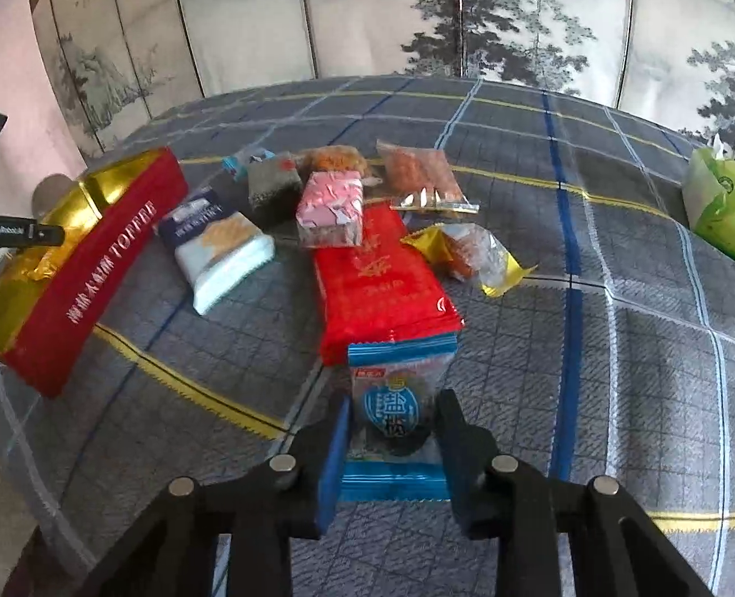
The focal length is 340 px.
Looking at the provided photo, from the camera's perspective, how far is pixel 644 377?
114 millimetres

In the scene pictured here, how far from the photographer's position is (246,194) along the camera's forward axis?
0.845 ft

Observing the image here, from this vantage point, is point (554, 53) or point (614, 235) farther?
point (554, 53)

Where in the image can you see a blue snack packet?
(396,402)

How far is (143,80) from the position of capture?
1.10 metres

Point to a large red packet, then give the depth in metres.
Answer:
[376, 280], 0.157 metres

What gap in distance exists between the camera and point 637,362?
0.12 m

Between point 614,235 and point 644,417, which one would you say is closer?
point 644,417

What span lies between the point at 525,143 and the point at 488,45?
0.72 meters

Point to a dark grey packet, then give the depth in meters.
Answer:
[271,182], 0.213 meters

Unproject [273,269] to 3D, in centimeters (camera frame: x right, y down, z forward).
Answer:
(-5.4, -1.7, 19.2)

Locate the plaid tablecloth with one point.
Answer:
(649, 369)

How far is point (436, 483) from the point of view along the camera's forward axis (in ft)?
0.32

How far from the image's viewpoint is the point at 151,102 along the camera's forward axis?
1190mm

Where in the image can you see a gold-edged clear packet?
[468,252]

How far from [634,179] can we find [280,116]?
41.9cm

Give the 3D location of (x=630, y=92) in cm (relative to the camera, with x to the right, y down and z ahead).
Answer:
(75.2, -62.0, 63.6)

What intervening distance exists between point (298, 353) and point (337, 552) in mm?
88

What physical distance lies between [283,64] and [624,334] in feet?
4.08

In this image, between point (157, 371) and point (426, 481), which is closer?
point (426, 481)

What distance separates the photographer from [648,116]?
65.7 centimetres

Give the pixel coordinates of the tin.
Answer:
(93,269)

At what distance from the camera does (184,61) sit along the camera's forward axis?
97.0 cm
